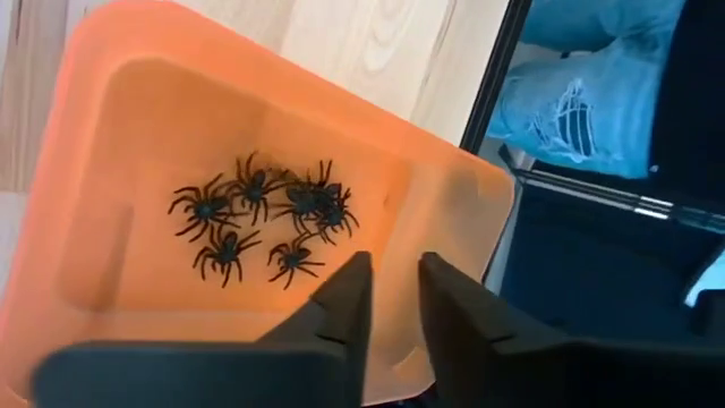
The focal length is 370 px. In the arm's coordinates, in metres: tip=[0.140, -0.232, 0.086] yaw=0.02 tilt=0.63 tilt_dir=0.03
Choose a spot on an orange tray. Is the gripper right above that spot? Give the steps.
Orange tray: at (125, 170)
Spot straight below the gripper: (273, 194)
Gap right in the image ≈ -0.060 m
Gap up in the image ≈ 0.021 m
Image right, in the arm's axes = (cos(yaw), sin(yaw)) = (cos(0.02), sin(0.02)) = (1.000, 0.020)
Image up, in the arm's axes = (-sin(yaw), cos(yaw)) = (-0.020, 1.000)
Move = gap right × image right + gap up × image up = -0.060 × (1.000, 0.020) + 0.021 × (-0.020, 1.000) = (-0.060, 0.020) m
Goal = tip + move = (0.140, -0.232) + (-0.060, 0.020) = (0.080, -0.212) m
Length of the move = √((-0.060)² + 0.020²) = 0.063 m
Lined up (within 0.02 m)? 0.063 ≥ 0.02, so no
